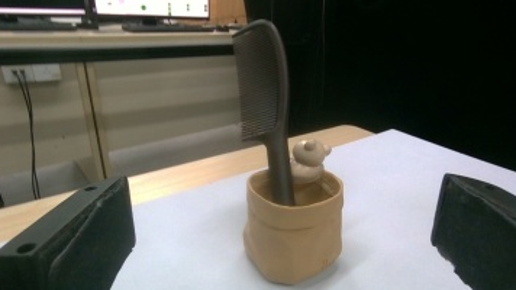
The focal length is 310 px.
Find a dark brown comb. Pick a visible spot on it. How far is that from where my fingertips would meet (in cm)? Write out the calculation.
Where the fingertips would meet: at (279, 184), depth ≈ 11.2 cm
Dark brown comb: at (265, 94), depth ≈ 26.2 cm
Forward = object depth - fingertip depth = 26.2 - 11.2 = 15.0 cm
Right of the fingertips ≈ 0.3 cm
Down from the fingertips ≈ -6.6 cm
Total distance = √(forward² + right² + down²) = √(15.0² + 0.3² + (-6.6)²) = 16.4 cm
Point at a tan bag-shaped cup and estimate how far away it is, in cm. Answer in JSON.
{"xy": [294, 225], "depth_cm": 22.2}
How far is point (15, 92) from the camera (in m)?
1.074
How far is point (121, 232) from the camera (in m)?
0.083
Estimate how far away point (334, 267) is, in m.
0.273
